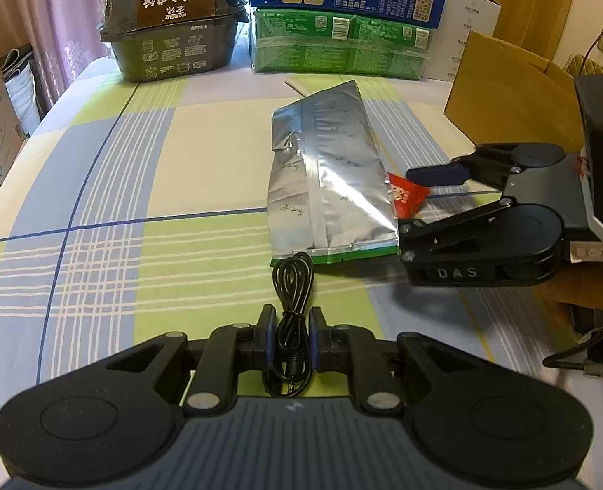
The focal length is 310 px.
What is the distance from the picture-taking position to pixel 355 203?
185 mm

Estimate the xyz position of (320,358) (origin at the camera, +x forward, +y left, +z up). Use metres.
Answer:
(0.104, -0.007, -0.040)

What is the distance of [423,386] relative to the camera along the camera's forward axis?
7.0 cm

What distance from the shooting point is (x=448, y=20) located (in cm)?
34.7

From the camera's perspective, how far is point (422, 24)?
341 millimetres

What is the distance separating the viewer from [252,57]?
14.24 inches

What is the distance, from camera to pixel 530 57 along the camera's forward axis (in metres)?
0.290

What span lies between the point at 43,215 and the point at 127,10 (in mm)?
262

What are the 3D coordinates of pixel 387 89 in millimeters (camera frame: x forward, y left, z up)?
(381, -122, 217)

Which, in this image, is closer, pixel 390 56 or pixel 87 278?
pixel 87 278

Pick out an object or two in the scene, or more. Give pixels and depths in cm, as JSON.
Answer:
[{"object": "silver bag", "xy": [329, 181], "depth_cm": 19.2}, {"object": "checked tablecloth", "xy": [93, 206], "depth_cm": 21.1}]

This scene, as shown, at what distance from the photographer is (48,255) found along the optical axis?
0.178m

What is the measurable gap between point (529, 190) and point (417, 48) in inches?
13.81

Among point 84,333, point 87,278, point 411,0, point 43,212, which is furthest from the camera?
point 411,0

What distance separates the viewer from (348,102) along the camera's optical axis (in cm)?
23.7

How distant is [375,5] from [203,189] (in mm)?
343

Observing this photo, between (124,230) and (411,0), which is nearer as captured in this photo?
(124,230)

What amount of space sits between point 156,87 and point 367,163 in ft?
1.030
